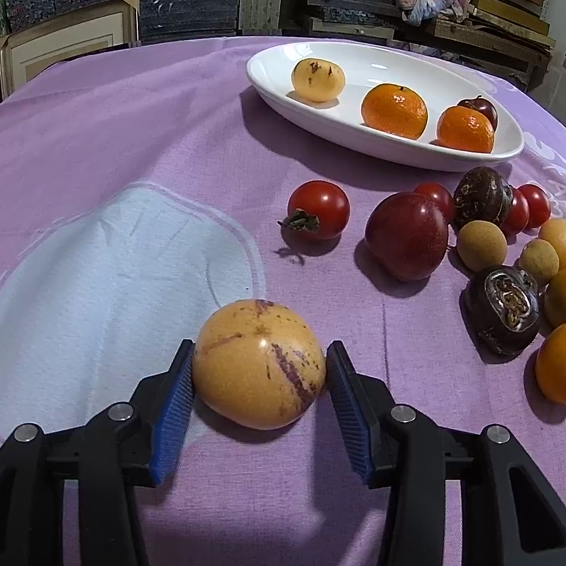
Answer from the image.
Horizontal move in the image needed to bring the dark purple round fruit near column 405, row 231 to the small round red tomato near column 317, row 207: left.
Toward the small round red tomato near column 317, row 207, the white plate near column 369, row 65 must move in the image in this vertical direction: down.
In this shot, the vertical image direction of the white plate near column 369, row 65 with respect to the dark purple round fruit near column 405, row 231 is up.
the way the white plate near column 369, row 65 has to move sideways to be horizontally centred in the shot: left.
